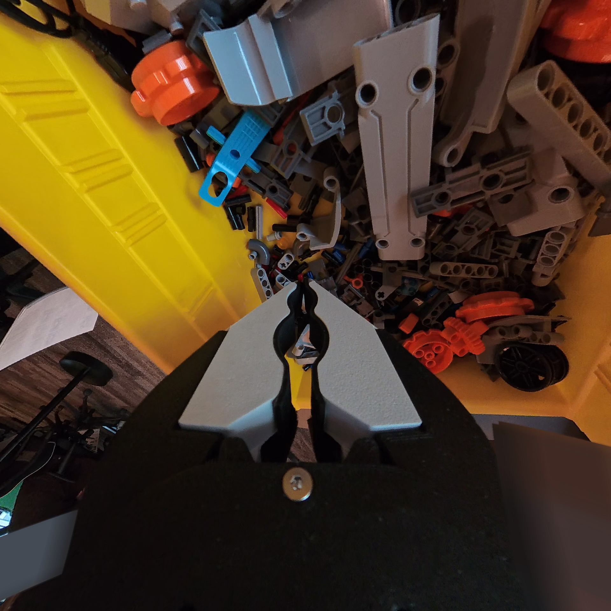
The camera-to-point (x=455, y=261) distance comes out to 14.0 cm.
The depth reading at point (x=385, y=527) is 4.5 cm.
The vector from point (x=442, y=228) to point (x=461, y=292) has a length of 5.0 cm.
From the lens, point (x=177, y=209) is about 13.1 cm away.
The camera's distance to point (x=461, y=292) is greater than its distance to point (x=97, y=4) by 8.7 cm.
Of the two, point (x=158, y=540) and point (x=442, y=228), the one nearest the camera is point (x=158, y=540).
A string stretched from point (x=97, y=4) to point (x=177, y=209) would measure 6.9 cm.
